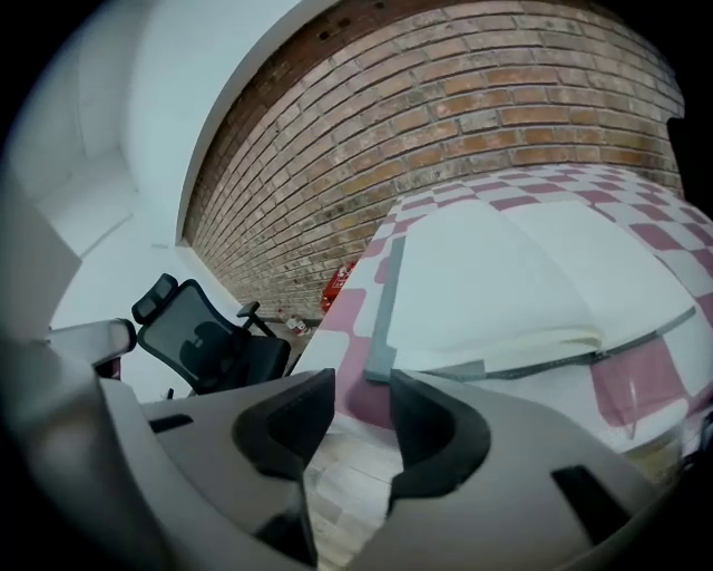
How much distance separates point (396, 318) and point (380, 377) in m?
0.051

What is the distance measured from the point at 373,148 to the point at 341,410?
0.627 meters

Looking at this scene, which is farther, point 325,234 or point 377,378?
point 325,234

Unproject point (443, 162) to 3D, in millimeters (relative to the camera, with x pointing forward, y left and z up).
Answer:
(402, -253, 367)

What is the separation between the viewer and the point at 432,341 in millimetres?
117

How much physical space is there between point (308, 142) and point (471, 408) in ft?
2.451

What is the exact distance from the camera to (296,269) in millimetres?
994

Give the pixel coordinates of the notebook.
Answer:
(502, 279)

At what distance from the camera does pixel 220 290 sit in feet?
5.849

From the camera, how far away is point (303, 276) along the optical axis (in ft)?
3.334

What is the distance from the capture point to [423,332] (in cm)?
12.4

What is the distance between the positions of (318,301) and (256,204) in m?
0.717

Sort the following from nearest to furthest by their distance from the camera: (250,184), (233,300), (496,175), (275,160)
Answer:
(496,175), (275,160), (250,184), (233,300)

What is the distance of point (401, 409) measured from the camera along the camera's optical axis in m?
0.079

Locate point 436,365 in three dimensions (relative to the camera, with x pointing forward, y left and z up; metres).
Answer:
(0.107, -0.055, -0.056)

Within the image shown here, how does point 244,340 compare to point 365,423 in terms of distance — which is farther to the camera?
point 244,340

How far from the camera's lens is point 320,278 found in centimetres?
97.3

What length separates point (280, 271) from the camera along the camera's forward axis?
1.079 metres
